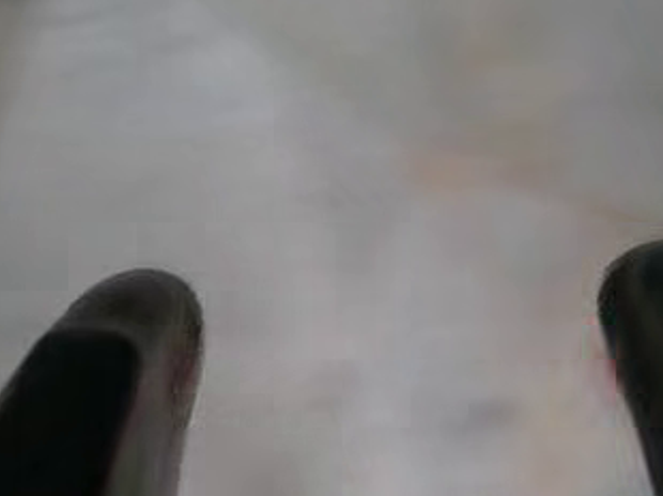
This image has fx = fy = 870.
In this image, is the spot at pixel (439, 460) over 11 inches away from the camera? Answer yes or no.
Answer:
yes
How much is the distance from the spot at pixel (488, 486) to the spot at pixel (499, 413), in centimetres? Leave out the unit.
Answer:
5.6
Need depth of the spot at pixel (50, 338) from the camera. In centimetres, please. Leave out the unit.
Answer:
7.2
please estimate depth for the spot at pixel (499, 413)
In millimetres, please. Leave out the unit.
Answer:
658
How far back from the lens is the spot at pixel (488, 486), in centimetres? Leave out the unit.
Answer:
65.0
